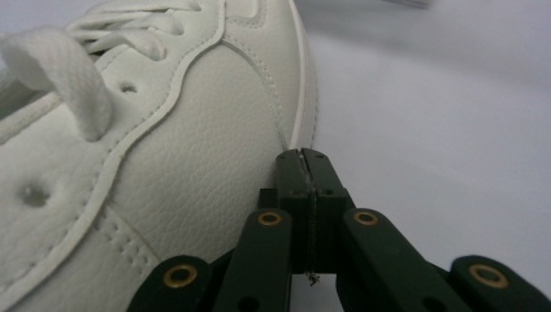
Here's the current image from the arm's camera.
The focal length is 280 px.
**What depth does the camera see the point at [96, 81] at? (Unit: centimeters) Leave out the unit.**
7.1

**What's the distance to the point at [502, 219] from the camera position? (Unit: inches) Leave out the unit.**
4.7

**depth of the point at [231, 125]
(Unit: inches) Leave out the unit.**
3.6

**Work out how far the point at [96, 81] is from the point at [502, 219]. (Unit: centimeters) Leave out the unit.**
15.6

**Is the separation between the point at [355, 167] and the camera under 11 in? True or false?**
true

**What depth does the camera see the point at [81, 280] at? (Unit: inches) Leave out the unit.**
2.5

